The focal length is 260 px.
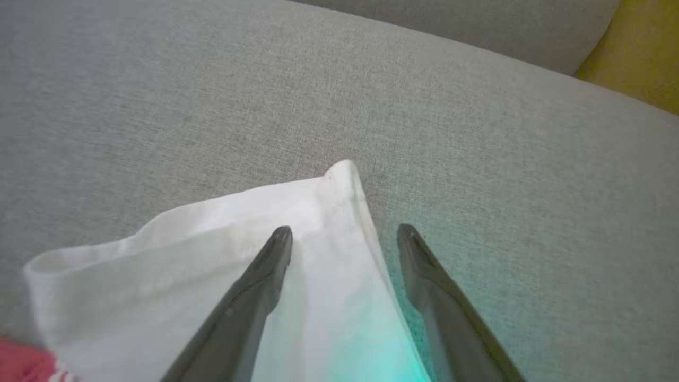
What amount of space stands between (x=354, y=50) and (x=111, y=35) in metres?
0.143

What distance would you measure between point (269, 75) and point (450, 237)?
126 millimetres

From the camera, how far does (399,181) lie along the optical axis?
0.413 feet

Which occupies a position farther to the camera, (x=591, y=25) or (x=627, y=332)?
(x=591, y=25)

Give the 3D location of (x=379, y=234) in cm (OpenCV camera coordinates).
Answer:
(1.8, 1.0, 11.8)

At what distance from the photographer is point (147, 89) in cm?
13.3

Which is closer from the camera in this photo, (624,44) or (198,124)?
(198,124)

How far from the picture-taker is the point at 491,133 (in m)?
0.138

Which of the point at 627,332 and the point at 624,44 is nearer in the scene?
the point at 627,332

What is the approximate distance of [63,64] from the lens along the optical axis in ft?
0.451

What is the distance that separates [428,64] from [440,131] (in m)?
0.048

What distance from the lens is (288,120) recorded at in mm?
132

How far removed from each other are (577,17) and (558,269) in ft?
0.964

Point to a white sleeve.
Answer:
[211,239]

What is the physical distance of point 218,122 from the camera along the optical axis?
13.0 centimetres

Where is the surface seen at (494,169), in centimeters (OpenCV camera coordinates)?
(7.8, -2.2, 13.1)

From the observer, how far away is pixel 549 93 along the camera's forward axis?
0.502ft

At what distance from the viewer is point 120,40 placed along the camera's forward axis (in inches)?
5.72
